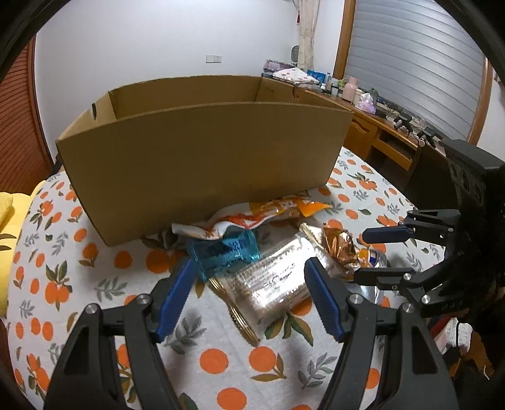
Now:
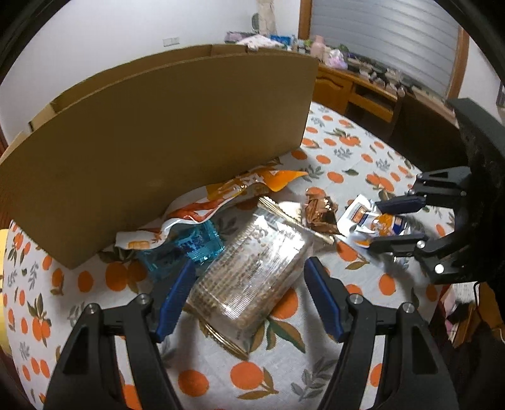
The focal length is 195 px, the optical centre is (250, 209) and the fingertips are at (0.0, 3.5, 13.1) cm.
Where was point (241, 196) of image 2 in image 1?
[279, 216]
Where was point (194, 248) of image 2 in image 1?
[239, 248]
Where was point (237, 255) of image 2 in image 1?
[276, 261]
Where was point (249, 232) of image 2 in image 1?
[285, 245]
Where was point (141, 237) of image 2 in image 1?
[194, 231]
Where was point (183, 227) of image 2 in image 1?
[233, 230]
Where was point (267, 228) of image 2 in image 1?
[299, 243]
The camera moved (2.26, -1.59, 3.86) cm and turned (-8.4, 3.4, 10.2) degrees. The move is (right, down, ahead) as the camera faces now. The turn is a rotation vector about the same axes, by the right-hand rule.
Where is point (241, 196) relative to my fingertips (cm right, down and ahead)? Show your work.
Same point in image 1: (279, 216)
Lens distortion: small
Corrected for the turn = (279, 216) rotated by (8.4, -3.4, -10.2) degrees = (266, 183)
Shift in x = 266 - 241 = 25 px
Pixels from centre = 266 - 250 = 16 px
Depth = (focal length * move right - pixels from centre * move ahead) / shift = (195 * 2.26 - 16 * 3.86) / 25 = (440.7 - 61.76) / 25 = 378.94 / 25 = 15.2 cm
Right of the camera = (x - centre x) * depth / focal length = (241 - 250) * 15.2 / 195 = -0.7 cm
Down from the camera = (y - centre y) * depth / focal length = (196 - 209) * 15.2 / 195 = -1.0 cm
From the fingertips = (right, down, depth) - fingertips = (-0.7, -1.0, 15.2) - (0.0, 3.5, 13.1) = (-0.7, -4.5, 2.1) cm
Would closing now pinch that exact spot? no
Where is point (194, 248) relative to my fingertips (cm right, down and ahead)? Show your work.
Same point in image 1: (239, 248)
Lens distortion: too large to triangulate
Estimated depth: about 12.8 cm
Right of the camera: about -3.9 cm
Down from the camera: about 2.7 cm
From the fingertips = (right, down, depth) - fingertips = (-3.9, 2.7, 12.8) - (0.0, 3.5, 13.1) = (-3.9, -0.8, -0.3) cm
Would closing now pinch that exact spot? maybe
